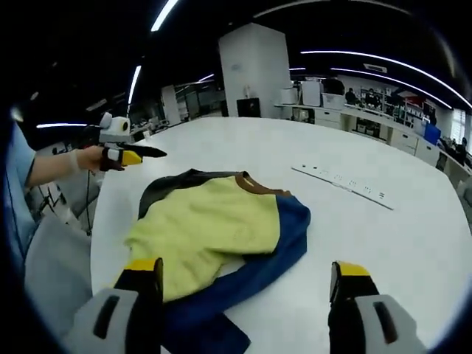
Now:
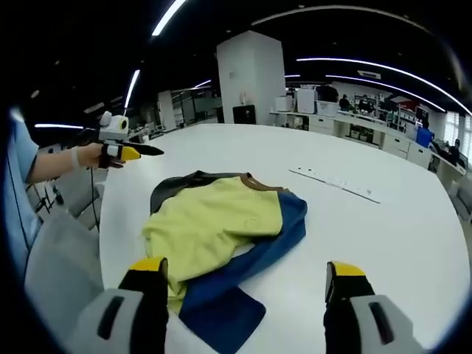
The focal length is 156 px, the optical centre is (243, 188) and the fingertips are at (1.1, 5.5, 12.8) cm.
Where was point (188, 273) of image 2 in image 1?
[167, 293]
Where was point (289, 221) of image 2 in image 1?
[288, 233]
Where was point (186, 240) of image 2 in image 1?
[168, 254]
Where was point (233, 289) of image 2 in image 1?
[217, 316]
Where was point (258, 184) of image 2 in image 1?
[256, 186]
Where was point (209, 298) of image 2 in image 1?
[190, 322]
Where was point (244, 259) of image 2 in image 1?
[232, 280]
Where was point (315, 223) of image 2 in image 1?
[318, 236]
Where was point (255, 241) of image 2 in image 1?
[246, 258]
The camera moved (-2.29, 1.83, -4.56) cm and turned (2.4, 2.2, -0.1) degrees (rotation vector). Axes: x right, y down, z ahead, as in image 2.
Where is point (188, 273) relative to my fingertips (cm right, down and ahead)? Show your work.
In image 1: (167, 293)
Lens distortion: too large to triangulate
Depth by eye ≈ 17.3 cm
Right of the camera ≈ -7.3 cm
Down from the camera ≈ 11.0 cm
From the fingertips = (right, down, depth) − fingertips = (-7.3, 11.0, 17.3) − (1.1, 5.5, 12.8) = (-8.4, 5.5, 4.5) cm
Between the fingers? no
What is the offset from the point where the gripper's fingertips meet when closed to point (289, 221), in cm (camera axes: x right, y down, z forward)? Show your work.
In image 1: (288, 233)
Lens distortion: small
With the camera's turn undone = (288, 233) rotated by (-2.4, -2.2, 0.1) degrees = (282, 240)
Shift in y = 240 − 221 = 19 px
Pixels from centre = 240 − 188 = 52 px
Depth = (focal length × move down − pixels from centre × move ahead) ÷ shift = (156 × 1.83 − 52 × (-4.56)) ÷ 19 = (285.48 − (-237.12)) ÷ 19 = 522.6 ÷ 19 = 27.5 cm
Right of the camera ≈ 8.4 cm
Down from the camera ≈ 6.1 cm
From the fingertips = (right, down, depth) − fingertips = (8.4, 6.1, 27.5) − (1.1, 5.5, 12.8) = (7.3, 0.6, 14.7) cm
Between the fingers? no
